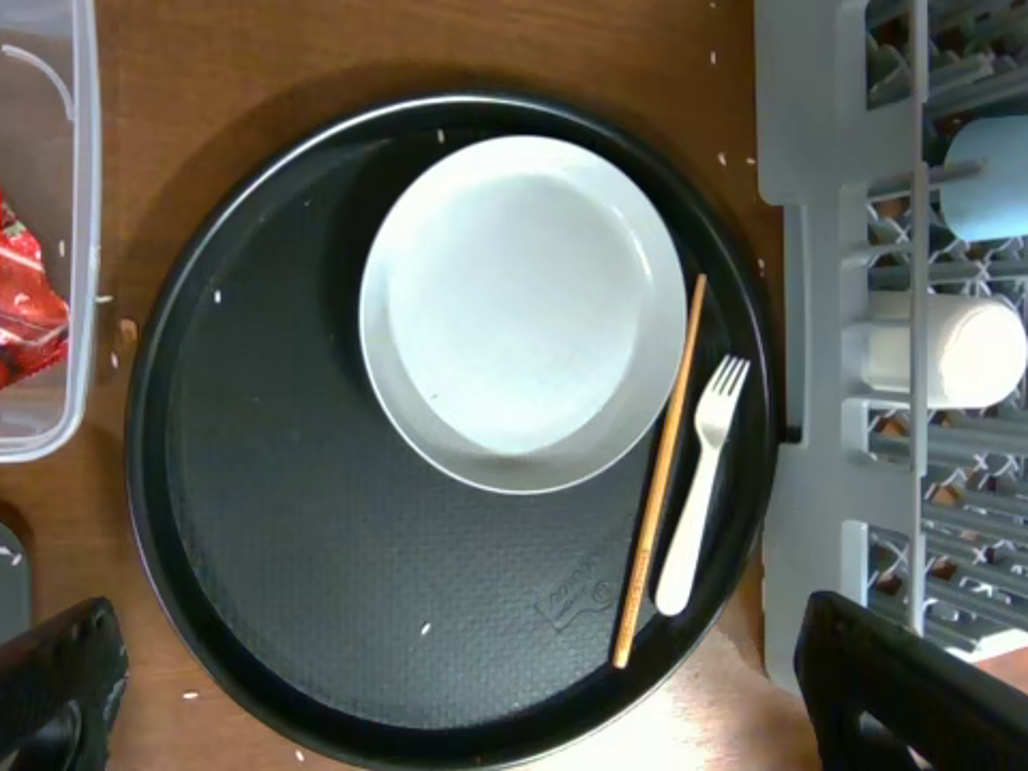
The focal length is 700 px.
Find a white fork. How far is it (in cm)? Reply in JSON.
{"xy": [718, 399], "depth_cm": 42.1}
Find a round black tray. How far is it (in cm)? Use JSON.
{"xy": [390, 598], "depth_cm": 37.0}
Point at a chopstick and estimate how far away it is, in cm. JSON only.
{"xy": [639, 577], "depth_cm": 41.5}
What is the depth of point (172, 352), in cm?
32.2
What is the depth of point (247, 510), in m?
0.343
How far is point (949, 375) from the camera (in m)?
0.356
